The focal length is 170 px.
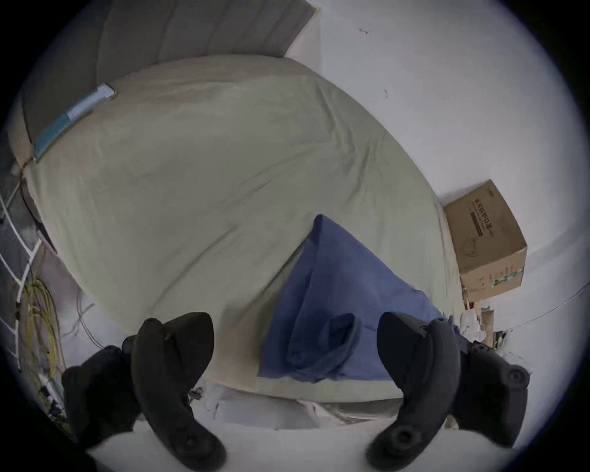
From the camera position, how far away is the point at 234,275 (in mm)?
129

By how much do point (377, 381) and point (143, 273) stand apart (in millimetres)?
295

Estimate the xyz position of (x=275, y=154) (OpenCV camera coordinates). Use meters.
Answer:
(-0.025, -0.105, 0.207)

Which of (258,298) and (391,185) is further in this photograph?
(391,185)

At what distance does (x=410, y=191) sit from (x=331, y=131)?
35.4 centimetres

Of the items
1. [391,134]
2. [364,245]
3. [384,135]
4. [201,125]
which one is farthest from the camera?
[391,134]

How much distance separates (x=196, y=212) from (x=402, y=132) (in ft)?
3.788

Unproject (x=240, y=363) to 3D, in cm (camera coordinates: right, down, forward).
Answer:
(-4.2, 9.7, 10.6)

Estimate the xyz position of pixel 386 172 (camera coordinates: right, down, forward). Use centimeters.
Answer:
(25.1, -17.6, 41.7)

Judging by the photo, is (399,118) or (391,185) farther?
(399,118)

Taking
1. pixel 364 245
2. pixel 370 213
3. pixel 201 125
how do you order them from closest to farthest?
pixel 201 125
pixel 364 245
pixel 370 213

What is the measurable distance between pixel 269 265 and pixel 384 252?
19.6 cm

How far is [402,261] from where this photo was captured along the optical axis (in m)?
0.282

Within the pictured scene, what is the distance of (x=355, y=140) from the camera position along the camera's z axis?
387 millimetres

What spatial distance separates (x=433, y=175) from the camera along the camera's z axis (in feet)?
2.965

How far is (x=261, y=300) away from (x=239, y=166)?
0.136 meters

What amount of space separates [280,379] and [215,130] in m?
0.270

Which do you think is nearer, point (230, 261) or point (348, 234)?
point (230, 261)

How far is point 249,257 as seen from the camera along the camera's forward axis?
0.142 meters

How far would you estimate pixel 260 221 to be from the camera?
160 mm

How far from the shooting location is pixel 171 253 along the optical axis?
4.26 inches

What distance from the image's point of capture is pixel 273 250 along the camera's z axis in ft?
0.510

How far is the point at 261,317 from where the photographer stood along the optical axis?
12.9cm
